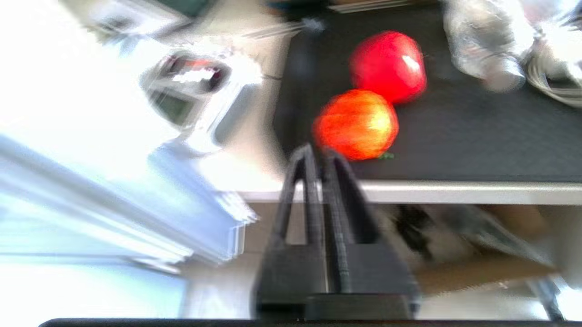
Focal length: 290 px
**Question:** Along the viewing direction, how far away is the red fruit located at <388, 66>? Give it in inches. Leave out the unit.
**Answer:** 13.1

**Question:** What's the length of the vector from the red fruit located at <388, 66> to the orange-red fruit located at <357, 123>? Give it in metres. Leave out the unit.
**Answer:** 0.081

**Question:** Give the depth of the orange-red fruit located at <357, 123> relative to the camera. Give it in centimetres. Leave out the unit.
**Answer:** 31.9

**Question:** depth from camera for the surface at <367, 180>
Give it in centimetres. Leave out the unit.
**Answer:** 33.5

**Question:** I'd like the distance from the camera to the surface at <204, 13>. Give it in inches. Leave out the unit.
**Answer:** 24.1

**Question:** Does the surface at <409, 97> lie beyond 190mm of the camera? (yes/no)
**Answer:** Yes

